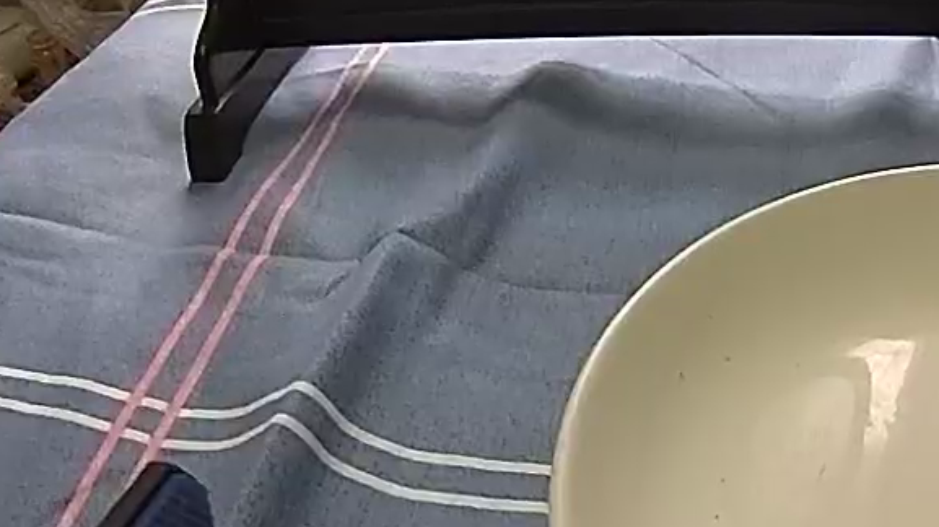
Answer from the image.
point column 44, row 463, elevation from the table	0.0 centimeters.
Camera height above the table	20.1 centimeters.
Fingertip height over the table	10.0 centimeters.
